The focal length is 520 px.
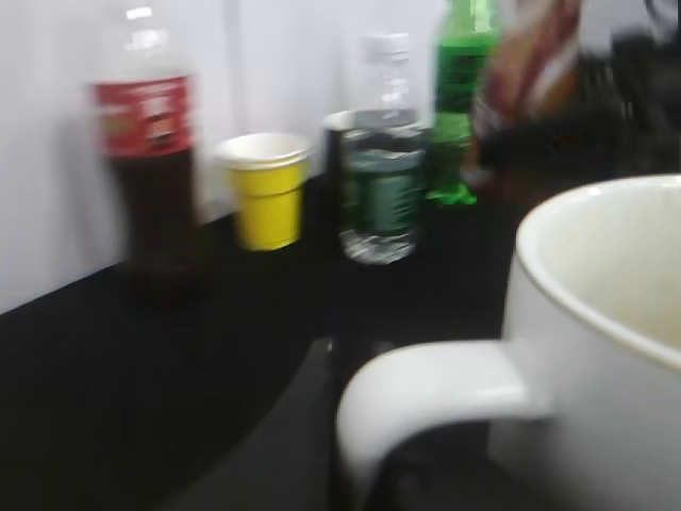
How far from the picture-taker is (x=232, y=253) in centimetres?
44.0

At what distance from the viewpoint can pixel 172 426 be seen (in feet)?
0.880

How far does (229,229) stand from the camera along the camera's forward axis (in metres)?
0.487

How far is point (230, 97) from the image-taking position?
0.486 meters

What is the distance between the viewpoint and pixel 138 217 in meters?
0.345

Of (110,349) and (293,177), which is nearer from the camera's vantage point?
(110,349)

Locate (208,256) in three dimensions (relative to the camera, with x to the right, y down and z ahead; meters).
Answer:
(-0.096, 0.013, 0.380)

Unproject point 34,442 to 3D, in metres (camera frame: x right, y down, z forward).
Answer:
(-0.151, 0.101, 0.261)

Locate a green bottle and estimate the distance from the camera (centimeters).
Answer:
(458, 95), 48.9 centimeters

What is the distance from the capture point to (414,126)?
38.9 centimetres

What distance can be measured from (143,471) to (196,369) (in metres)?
0.069

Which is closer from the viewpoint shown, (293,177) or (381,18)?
(293,177)

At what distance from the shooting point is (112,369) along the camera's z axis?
30.9 centimetres

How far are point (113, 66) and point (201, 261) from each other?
13.7cm

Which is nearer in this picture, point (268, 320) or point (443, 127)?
point (268, 320)

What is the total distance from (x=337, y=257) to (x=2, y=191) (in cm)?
24.1

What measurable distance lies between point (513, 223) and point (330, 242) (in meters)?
0.173

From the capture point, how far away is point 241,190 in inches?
16.79
